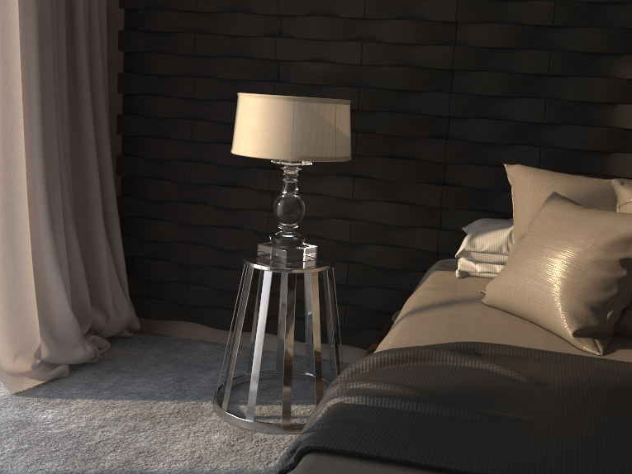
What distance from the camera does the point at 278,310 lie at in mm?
3471

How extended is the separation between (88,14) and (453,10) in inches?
66.0

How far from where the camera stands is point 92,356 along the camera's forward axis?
10.7 ft

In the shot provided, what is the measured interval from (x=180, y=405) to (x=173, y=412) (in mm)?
72

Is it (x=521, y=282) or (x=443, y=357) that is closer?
(x=443, y=357)

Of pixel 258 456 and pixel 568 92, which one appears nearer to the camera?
pixel 258 456

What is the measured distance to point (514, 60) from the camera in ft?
9.77

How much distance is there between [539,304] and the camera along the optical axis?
6.63ft

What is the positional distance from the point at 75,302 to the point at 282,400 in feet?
3.42

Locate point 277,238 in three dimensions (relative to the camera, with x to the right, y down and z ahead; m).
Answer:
(-0.14, 0.00, 2.82)

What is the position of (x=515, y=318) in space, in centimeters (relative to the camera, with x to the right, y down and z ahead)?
(60, 25, 218)

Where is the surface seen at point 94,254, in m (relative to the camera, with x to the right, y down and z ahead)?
(-1.00, 0.08, 3.38)

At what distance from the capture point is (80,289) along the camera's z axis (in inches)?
130

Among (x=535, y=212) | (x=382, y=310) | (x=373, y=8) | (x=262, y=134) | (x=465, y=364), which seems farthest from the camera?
(x=382, y=310)

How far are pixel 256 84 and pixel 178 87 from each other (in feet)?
1.30

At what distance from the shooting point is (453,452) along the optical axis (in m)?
1.34

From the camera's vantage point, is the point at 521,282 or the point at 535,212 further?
the point at 535,212

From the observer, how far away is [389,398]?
155 cm

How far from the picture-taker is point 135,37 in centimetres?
347

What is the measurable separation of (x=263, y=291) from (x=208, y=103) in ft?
3.68

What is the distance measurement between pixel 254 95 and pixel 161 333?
1.63 meters

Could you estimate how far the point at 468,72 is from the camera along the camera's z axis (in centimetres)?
304

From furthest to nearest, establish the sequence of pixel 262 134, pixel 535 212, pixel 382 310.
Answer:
pixel 382 310
pixel 262 134
pixel 535 212
